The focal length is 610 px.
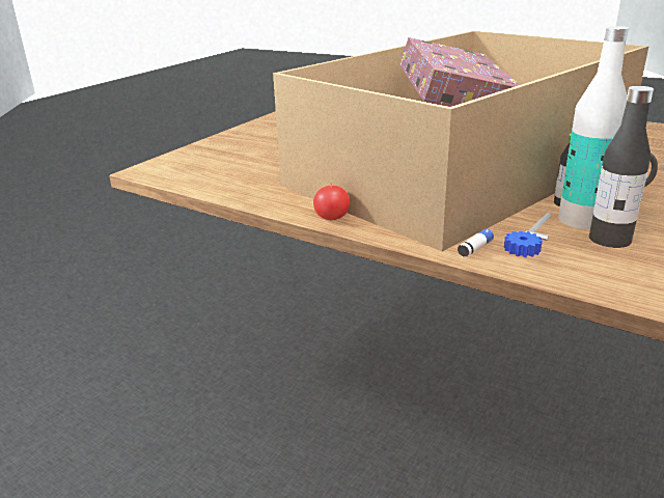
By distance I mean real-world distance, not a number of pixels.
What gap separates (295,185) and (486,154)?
38.5cm

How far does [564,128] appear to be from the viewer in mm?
1073

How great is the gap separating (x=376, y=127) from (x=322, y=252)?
1.47m

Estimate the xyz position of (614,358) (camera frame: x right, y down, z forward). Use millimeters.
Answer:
(809, 314, 1781)

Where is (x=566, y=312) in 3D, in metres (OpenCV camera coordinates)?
(0.314, 0.085, 0.829)

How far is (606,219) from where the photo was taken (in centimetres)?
92.3

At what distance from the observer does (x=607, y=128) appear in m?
0.92

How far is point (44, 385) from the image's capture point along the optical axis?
1717 mm

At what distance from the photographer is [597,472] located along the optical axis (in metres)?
1.42

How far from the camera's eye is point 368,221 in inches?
40.99

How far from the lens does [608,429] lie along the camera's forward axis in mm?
1536

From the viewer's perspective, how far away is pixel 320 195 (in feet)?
3.36

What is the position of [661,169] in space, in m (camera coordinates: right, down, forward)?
(0.642, -0.155, 1.218)

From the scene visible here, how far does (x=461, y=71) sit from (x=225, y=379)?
110.4 centimetres

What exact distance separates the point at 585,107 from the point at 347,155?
0.37m

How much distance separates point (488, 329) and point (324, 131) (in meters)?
1.10

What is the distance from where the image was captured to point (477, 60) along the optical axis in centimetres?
113.3

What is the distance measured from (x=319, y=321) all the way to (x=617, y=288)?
4.063ft

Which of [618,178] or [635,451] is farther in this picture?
[635,451]
